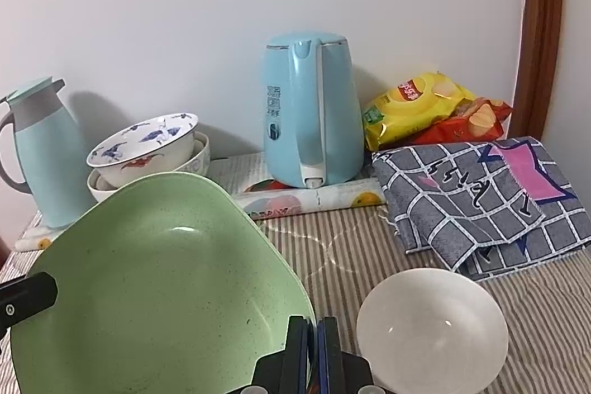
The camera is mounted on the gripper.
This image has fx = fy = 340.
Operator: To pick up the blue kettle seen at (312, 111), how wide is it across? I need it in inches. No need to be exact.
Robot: approximately 5 in
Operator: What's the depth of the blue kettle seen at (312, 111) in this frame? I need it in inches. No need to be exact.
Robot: approximately 14 in
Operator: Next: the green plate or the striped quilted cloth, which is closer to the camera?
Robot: the green plate
